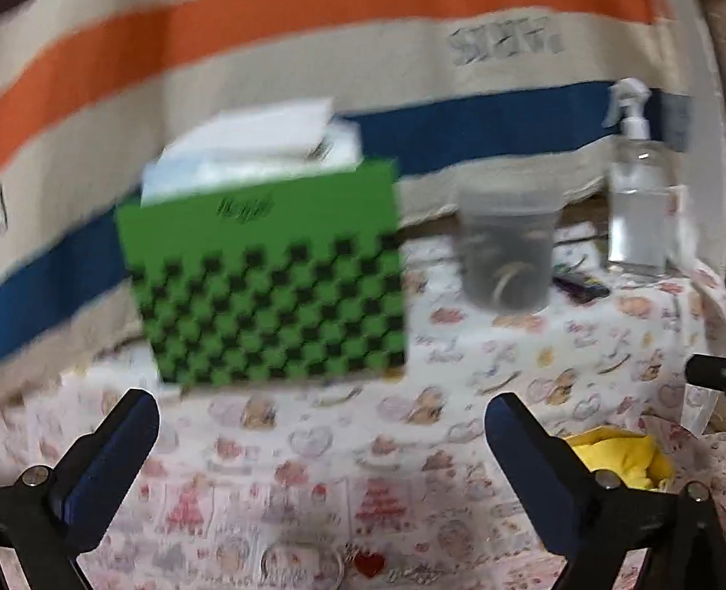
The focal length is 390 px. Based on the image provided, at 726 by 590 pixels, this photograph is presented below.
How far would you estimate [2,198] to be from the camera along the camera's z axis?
184 mm

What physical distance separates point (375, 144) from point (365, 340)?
0.576 ft

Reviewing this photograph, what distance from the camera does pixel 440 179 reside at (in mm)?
345

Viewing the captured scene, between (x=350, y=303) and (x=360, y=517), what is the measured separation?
0.193 metres

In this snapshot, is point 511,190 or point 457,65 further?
point 457,65

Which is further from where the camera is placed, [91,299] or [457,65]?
[457,65]

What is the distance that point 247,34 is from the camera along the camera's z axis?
251 mm

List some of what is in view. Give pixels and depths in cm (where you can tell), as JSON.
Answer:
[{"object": "green checkered box", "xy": [271, 295], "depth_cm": 22.5}, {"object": "clear pump bottle", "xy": [639, 214]}, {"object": "translucent cup", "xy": [507, 258], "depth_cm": 29.4}, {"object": "red heart charm", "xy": [370, 563], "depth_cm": 24.8}]

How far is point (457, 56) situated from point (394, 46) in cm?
7.0

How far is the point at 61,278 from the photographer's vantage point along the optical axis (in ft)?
0.751

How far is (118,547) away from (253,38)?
46.2cm

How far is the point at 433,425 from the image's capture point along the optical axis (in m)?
0.307

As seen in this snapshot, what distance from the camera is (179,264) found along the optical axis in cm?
21.0

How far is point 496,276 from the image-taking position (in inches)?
11.90

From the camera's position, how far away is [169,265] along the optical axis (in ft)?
0.688

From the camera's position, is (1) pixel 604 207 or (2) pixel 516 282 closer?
(2) pixel 516 282

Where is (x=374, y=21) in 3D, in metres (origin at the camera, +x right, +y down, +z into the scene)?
(0.016, -0.226, 0.263)

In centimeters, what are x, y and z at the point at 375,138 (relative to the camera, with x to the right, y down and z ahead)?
(1.3, -13.5, 31.5)
